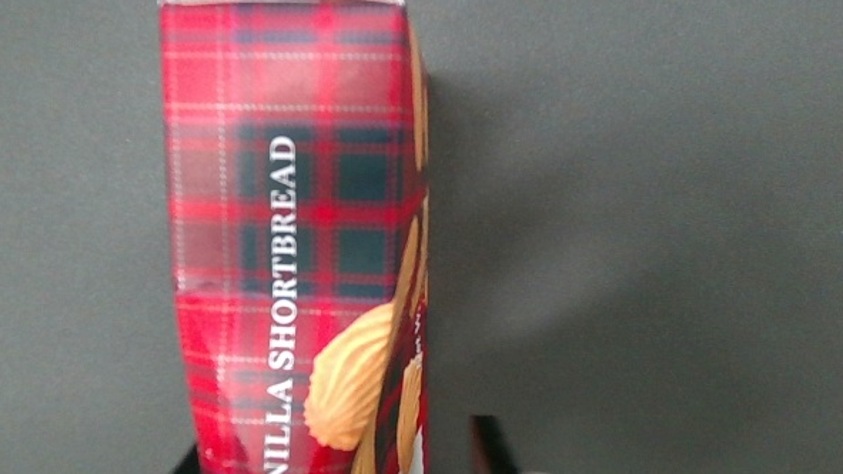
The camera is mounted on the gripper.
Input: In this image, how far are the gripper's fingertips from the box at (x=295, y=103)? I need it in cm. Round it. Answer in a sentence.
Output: Distance is 11 cm.
